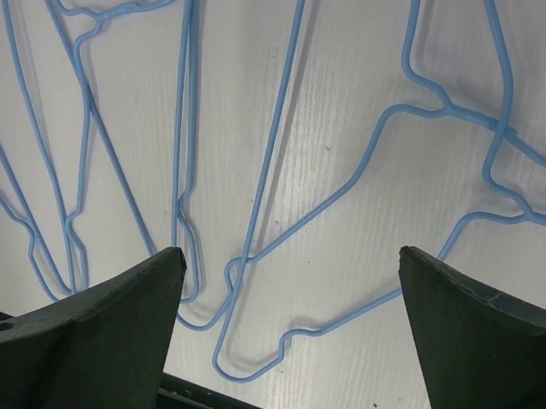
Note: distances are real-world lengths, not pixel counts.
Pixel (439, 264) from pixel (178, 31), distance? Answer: approx. 195mm
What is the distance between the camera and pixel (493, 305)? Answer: approx. 86mm
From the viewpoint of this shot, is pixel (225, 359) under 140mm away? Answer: no
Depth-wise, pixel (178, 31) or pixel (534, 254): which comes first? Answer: pixel (534, 254)
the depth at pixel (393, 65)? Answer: approx. 191mm
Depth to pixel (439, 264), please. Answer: approx. 119mm
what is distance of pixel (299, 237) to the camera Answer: approx. 243mm
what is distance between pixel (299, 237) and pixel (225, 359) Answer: approx. 128mm
